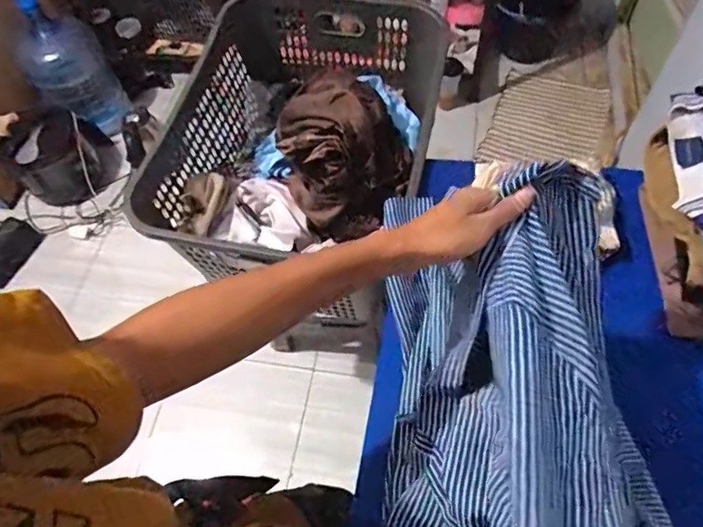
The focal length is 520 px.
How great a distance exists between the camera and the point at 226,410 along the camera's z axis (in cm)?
147.9

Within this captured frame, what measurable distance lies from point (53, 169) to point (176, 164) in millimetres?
1119

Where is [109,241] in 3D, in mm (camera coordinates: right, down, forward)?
(-818, -74, 1758)

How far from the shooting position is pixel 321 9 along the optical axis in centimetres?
103.4

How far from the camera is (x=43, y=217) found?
1.839 meters

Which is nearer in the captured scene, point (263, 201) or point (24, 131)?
point (263, 201)

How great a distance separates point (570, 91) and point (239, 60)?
1379 mm

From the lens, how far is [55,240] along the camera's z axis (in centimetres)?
176.9

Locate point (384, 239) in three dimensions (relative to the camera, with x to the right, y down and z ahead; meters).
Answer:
(0.027, -0.019, 0.420)

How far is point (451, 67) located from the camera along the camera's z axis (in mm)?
1860

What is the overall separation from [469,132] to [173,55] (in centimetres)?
124.3

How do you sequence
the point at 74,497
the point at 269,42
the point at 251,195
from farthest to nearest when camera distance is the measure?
the point at 269,42 → the point at 251,195 → the point at 74,497

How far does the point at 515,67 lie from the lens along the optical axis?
198.3 cm

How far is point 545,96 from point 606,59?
0.235 meters

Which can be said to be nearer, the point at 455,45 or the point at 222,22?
the point at 222,22

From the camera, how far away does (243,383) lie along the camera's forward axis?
1.500 metres

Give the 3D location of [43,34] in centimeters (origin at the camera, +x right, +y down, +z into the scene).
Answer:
(-102.6, -76.1, 173.7)

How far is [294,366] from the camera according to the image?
1.510 metres

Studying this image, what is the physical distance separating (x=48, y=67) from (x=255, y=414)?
1439mm

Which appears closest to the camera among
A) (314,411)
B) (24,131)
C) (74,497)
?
(74,497)

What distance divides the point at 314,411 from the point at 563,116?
139.7 cm

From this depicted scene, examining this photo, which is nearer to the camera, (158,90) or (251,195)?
(251,195)

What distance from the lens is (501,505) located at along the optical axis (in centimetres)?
50.4
